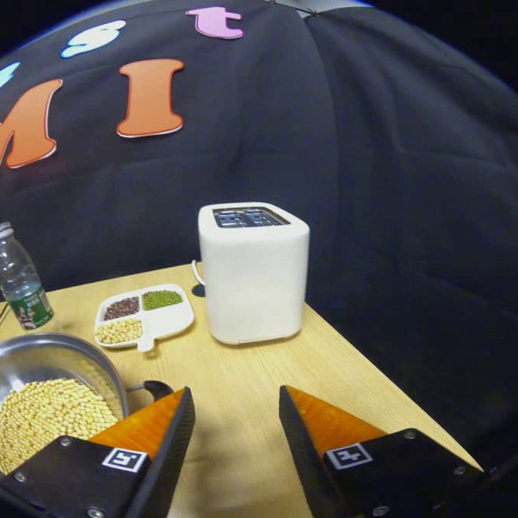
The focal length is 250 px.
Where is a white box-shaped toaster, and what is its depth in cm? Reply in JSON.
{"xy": [253, 270], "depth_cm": 25.3}
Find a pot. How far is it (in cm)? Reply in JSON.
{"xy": [31, 370], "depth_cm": 22.0}
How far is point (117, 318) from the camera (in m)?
0.353
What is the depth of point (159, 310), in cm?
36.9
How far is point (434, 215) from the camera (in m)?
0.421
